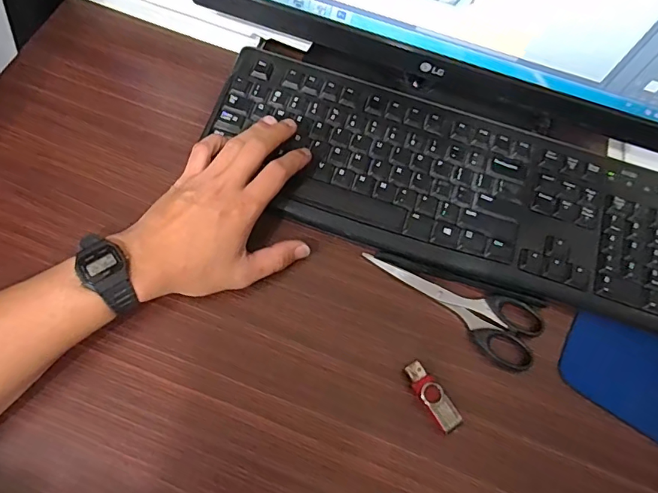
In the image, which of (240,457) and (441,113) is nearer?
(240,457)

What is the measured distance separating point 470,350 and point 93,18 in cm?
50.0

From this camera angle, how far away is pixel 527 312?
15.96 inches

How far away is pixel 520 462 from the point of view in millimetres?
372

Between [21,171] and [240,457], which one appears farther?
[21,171]

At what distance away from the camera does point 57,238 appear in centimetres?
37.0

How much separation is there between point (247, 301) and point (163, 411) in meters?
0.103

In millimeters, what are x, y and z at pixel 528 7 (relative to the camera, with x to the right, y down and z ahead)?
(138, -168, 336)

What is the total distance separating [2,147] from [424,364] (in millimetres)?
410

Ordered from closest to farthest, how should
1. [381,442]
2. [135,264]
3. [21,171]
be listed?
[135,264]
[381,442]
[21,171]

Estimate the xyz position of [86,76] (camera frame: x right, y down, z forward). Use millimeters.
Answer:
(-242, -169, 432)

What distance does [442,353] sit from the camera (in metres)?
0.381

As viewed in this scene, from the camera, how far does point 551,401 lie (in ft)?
1.293

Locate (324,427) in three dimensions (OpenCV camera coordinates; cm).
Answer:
(-0.5, 13.4, 34.9)

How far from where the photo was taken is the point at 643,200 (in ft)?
1.453

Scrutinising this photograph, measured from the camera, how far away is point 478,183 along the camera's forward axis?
42.5 centimetres

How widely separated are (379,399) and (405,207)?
16.0 cm

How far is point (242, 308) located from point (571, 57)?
0.312m

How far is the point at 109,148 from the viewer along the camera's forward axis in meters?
0.413

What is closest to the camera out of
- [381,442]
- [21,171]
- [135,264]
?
[135,264]

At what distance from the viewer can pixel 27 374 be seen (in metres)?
0.291

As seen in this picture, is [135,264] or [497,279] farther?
[497,279]

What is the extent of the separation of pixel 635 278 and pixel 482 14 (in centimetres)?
25.1
